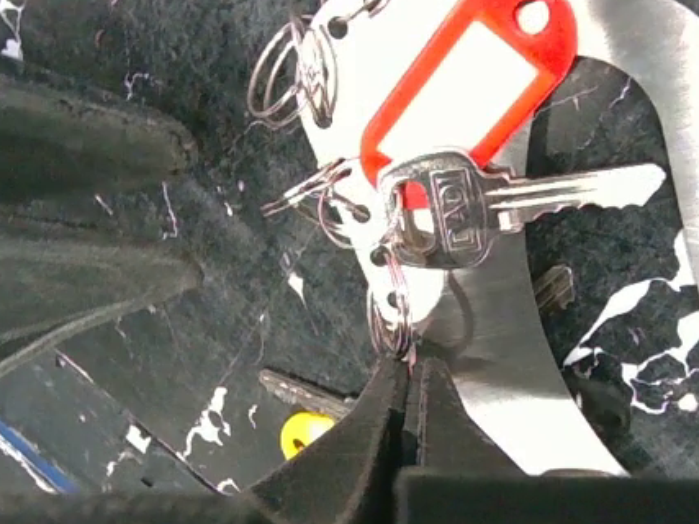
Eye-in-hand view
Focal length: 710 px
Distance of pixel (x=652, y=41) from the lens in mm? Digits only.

118

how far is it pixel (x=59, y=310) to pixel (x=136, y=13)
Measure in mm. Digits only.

75

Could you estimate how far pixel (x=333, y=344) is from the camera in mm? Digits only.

188

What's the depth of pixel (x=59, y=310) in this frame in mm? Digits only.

141

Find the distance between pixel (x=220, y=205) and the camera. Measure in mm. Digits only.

187

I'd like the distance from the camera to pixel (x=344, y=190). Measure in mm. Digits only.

162

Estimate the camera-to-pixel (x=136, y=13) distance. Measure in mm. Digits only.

174

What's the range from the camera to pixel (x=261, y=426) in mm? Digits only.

218

